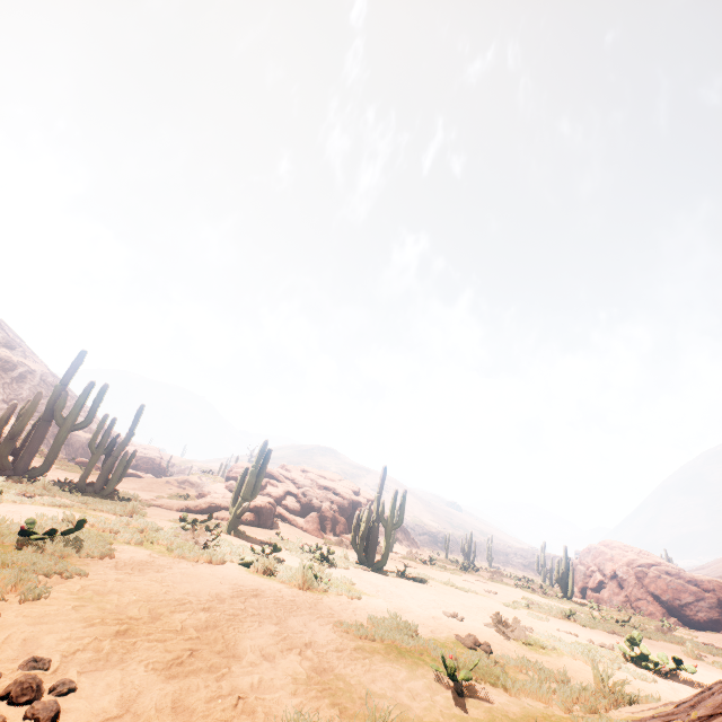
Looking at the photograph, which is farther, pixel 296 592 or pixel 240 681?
pixel 296 592

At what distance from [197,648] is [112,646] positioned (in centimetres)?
74

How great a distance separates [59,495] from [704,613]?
35.3 metres

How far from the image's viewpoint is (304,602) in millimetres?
6078

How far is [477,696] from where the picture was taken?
385 cm

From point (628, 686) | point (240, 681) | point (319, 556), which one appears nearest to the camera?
point (240, 681)

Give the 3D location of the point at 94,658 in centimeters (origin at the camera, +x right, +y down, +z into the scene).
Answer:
(-206, 230, 279)

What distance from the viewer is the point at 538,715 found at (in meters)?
3.61

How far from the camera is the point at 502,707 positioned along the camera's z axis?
3658 millimetres

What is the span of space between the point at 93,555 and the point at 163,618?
8.59 ft

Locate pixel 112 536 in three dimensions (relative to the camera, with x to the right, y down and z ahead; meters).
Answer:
(-5.17, 3.64, 7.50)

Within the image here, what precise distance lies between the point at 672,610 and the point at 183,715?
34.0 meters

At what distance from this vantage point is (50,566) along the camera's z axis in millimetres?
4516

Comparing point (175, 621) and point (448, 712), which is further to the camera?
point (175, 621)

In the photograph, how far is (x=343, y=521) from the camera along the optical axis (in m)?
24.3

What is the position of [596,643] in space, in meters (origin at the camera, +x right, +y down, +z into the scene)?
(6.03, 7.25, 9.26)

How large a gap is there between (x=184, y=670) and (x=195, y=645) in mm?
571

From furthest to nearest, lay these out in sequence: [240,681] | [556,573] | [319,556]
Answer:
[556,573]
[319,556]
[240,681]

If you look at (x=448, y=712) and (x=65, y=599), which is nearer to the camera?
(x=448, y=712)

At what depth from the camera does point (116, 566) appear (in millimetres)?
5543

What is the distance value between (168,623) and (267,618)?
1439 millimetres

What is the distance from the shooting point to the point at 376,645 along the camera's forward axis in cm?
475

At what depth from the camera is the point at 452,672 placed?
11.7 ft
